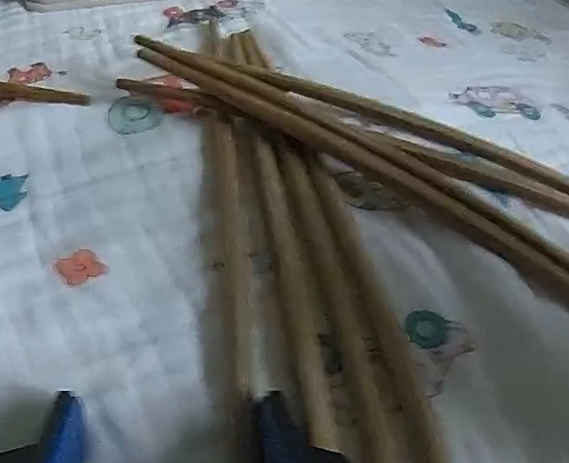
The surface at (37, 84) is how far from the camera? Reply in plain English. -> Estimated at 20.3 centimeters.
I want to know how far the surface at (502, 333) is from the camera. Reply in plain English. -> Approximately 15.3 centimeters.
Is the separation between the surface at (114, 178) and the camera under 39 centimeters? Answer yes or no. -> Yes
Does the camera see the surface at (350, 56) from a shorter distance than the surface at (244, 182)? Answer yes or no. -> No
